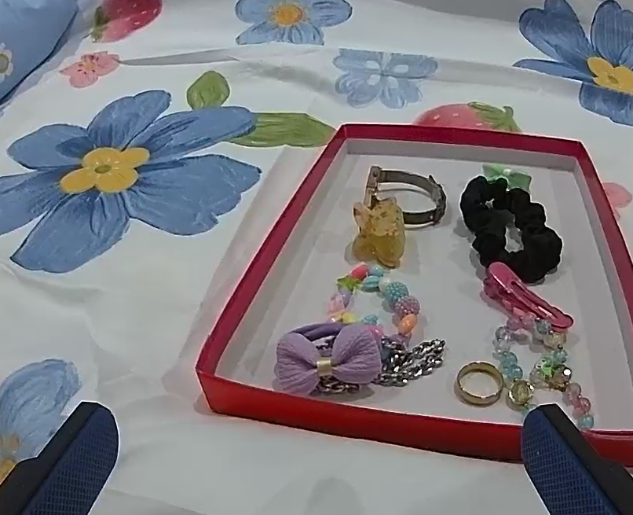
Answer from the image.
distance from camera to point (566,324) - 227 mm
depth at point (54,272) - 290 mm
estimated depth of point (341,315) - 258 mm
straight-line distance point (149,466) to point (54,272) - 187 mm
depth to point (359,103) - 489 mm
